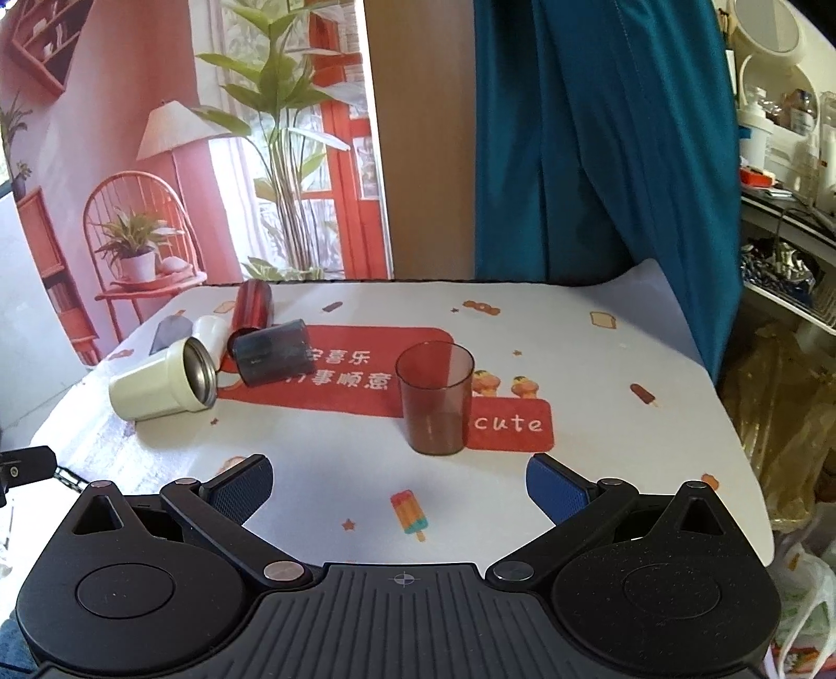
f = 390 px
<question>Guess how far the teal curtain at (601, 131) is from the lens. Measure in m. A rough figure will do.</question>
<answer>0.38</answer>
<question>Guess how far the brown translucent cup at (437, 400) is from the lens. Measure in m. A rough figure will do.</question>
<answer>0.32</answer>
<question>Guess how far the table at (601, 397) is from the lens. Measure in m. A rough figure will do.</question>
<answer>0.41</answer>
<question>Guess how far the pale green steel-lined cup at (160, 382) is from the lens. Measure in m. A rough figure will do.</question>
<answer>0.39</answer>
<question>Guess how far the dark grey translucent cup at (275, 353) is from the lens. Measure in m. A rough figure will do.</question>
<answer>0.45</answer>
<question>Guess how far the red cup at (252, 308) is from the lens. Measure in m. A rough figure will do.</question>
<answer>0.54</answer>
